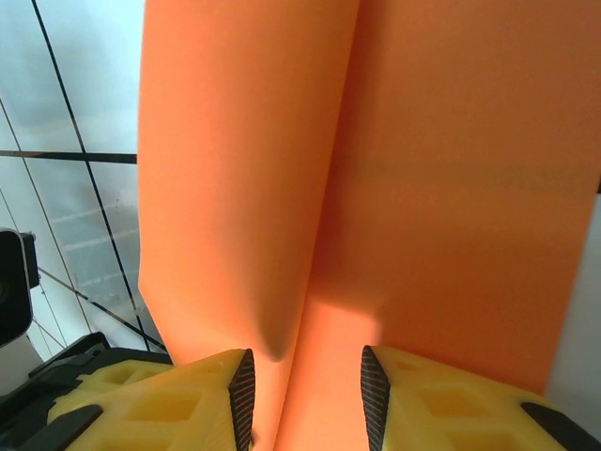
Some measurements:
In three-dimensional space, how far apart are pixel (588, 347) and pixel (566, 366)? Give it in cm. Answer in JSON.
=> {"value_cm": 0.6}
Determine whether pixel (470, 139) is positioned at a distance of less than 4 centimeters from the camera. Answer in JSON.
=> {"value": false}
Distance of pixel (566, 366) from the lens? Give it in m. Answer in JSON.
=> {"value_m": 0.067}
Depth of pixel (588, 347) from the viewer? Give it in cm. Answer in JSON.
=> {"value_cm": 6.4}
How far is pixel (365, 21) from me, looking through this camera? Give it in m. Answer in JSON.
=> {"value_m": 0.070}
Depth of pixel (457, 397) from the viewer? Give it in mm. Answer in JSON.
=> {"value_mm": 70}
